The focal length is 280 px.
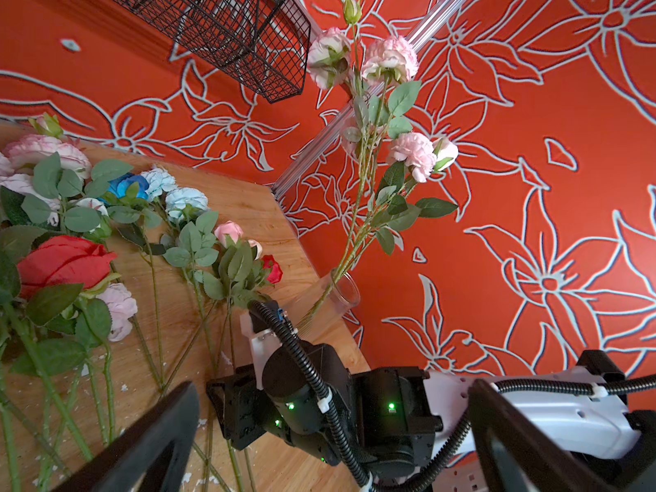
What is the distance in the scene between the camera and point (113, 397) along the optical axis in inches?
12.18

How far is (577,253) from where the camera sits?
0.576 metres

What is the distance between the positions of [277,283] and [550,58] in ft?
2.533

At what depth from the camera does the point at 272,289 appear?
62.7cm

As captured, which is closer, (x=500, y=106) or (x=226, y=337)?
(x=226, y=337)

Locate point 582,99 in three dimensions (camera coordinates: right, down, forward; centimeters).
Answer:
(53.8, -29.0, 56.4)

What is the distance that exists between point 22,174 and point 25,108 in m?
0.216

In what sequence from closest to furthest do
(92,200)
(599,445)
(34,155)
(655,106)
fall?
(599,445), (34,155), (92,200), (655,106)

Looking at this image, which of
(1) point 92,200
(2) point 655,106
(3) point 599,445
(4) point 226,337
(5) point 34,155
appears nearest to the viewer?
(3) point 599,445

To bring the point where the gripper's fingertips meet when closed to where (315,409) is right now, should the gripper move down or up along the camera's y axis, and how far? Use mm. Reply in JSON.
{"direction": "down", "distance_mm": 86}

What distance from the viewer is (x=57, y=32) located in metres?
0.373

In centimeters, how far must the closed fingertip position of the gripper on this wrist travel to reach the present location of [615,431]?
31.7

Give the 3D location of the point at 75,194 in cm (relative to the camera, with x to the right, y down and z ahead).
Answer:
(-32.4, -6.3, 35.5)

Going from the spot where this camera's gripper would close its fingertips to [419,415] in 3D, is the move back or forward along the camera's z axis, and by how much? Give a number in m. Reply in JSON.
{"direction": "forward", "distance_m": 0.178}

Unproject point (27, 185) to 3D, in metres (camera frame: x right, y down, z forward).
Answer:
(-0.322, -0.060, 0.297)

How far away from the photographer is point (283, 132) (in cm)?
76.0

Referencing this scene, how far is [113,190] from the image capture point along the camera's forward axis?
41.4cm

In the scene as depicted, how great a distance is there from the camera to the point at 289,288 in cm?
67.6

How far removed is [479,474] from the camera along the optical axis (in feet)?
1.283

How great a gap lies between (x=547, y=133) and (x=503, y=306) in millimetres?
374

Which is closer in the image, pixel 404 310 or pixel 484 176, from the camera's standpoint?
pixel 484 176

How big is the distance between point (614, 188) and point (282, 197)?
844 mm

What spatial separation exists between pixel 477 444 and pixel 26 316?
35.9cm

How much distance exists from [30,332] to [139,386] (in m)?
0.126

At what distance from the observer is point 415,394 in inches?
11.36

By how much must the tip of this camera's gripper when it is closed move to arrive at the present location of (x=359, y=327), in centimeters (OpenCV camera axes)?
(9.5, 17.9, 73.4)

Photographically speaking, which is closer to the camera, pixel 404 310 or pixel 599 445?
pixel 599 445
